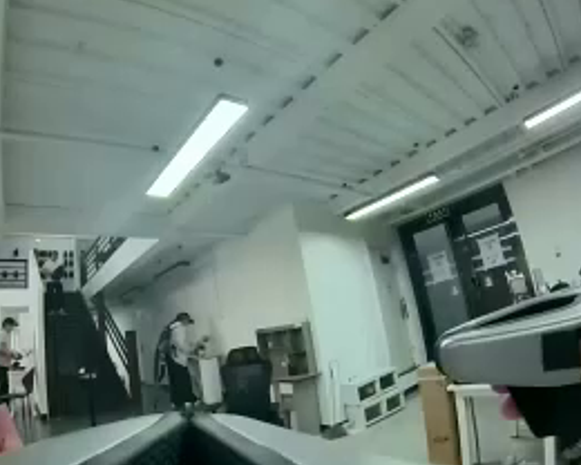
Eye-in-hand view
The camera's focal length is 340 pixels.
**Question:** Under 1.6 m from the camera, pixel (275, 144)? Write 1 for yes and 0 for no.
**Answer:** 0

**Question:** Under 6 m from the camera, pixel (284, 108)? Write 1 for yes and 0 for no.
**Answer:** 1

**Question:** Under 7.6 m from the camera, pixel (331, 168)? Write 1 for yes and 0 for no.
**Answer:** 1

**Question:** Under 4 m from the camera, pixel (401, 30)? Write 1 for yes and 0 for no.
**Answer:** 1

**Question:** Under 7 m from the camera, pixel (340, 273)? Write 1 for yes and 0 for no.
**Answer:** 1

